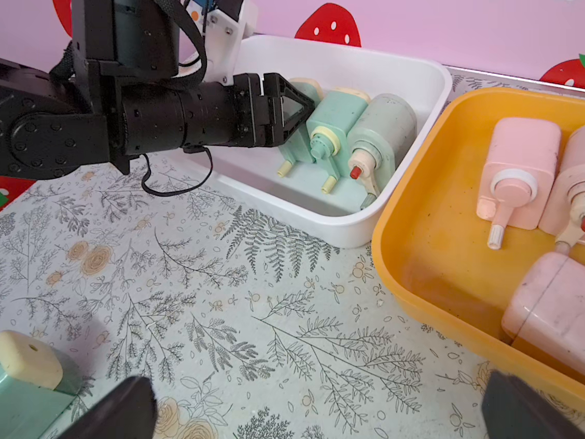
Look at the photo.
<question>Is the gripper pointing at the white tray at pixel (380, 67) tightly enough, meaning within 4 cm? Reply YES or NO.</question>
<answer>NO</answer>
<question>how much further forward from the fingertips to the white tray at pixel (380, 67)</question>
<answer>About 42.1 cm.</answer>
